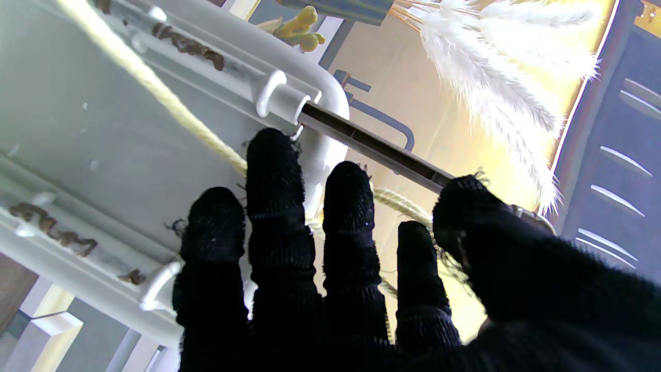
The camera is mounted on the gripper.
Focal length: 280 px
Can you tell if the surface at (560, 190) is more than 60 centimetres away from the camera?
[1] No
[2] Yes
[1] No
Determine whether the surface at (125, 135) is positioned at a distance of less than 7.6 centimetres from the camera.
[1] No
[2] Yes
[1] No
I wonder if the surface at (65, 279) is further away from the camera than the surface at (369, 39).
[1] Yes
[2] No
[2] No
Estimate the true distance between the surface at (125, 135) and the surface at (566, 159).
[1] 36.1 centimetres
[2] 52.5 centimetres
[2] 52.5 centimetres
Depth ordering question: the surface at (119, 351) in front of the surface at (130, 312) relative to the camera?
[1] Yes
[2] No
[2] No
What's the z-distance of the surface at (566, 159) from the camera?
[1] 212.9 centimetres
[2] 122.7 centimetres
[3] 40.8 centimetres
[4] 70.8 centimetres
[3] 40.8 centimetres
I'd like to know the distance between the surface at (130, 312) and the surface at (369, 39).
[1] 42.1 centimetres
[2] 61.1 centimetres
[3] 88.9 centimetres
[1] 42.1 centimetres
